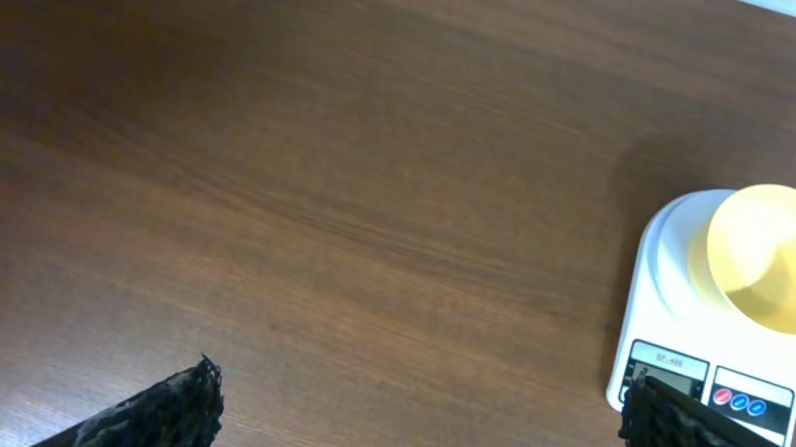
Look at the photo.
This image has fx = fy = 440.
**Question:** How far would the fingers have to move in a straight line to touch the pale yellow bowl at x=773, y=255? [metres] Roughly is fine. Number only.
**Answer:** 0.41

**Question:** I need the approach-axis distance from the fingertips to the scale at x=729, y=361. [metres] Roughly is fine. Number only.
**Answer:** 0.22

**Question:** In which direction and by how much should the end effector translate sideways to align with the scale? [metres] Roughly is fine.
**Answer:** right by 0.26

